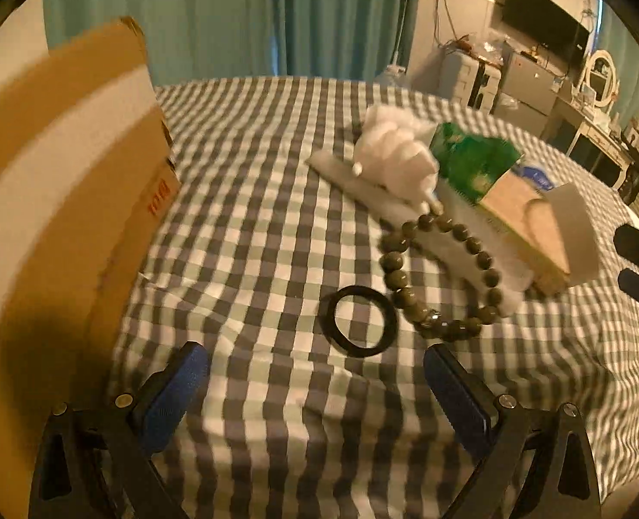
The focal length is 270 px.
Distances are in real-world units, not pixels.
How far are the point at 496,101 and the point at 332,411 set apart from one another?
1.67 metres

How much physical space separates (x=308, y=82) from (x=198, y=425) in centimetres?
36.3

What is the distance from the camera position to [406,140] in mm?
160

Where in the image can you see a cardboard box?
(61, 198)

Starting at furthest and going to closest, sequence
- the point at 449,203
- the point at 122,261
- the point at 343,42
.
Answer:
the point at 343,42
the point at 449,203
the point at 122,261

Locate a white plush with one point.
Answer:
(393,160)

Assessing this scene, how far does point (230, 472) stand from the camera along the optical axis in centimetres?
8.6

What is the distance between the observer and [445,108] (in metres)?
0.27

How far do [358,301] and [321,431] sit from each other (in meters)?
0.07

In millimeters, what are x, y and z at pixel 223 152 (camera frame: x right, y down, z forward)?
(-84, -94, 208)

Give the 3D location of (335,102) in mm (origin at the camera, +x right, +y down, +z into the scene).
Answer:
(19, -182, 267)

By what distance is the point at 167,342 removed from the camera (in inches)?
4.62

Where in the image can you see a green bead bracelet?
[443,276]

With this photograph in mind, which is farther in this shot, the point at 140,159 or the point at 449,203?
the point at 449,203

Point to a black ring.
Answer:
(361, 321)

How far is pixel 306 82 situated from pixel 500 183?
0.861 ft

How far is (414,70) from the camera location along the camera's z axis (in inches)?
52.60

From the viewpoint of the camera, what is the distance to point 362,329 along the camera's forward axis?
0.440 ft

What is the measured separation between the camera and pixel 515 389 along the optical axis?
4.23 inches

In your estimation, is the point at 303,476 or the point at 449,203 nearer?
the point at 303,476

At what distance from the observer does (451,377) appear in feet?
0.25

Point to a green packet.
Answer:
(471, 164)

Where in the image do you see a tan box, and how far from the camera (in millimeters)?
[525, 229], 143 millimeters
